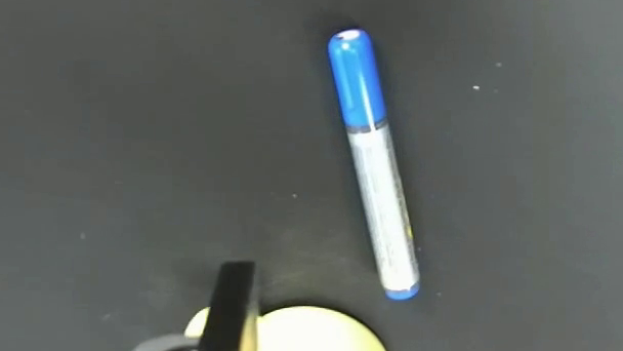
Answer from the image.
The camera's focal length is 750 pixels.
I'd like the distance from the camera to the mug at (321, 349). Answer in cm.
36.0 centimeters

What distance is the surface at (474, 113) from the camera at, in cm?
32.5 centimeters

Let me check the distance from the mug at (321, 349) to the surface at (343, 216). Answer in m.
0.065 meters

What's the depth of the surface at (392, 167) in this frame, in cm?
33.0 centimeters

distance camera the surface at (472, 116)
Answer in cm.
32.5 centimeters

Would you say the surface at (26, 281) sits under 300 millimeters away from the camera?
nope

